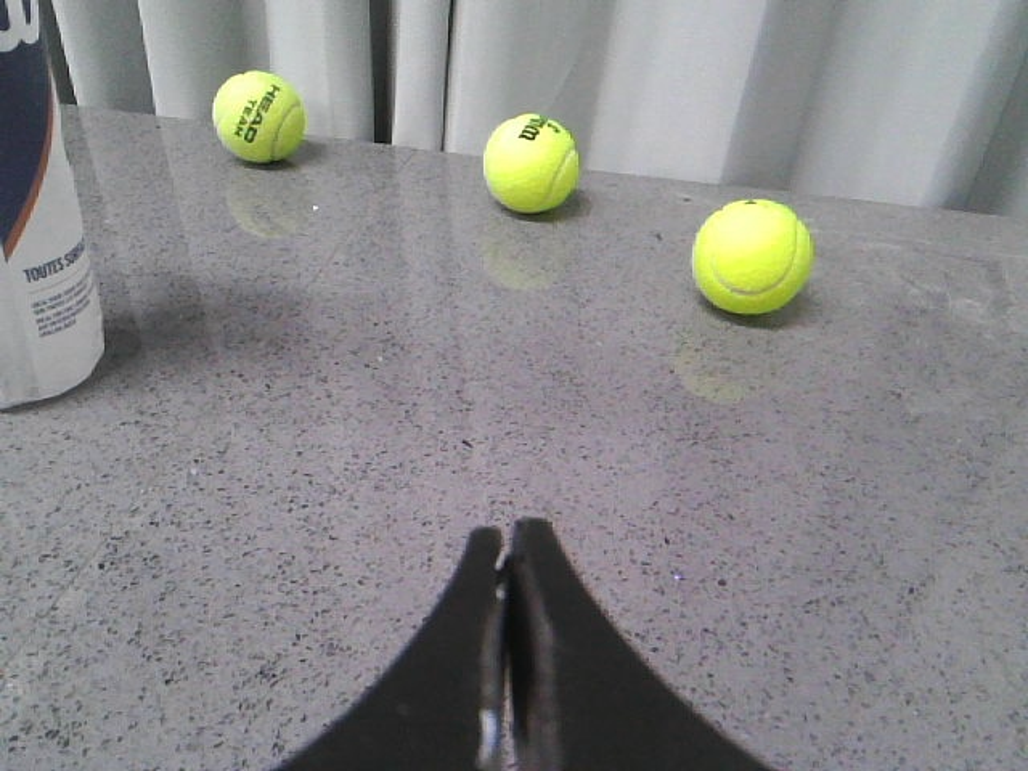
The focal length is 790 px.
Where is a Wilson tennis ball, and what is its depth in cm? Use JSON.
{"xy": [750, 248], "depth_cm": 44.1}
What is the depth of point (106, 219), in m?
0.527
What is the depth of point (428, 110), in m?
0.654
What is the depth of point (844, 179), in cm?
66.0
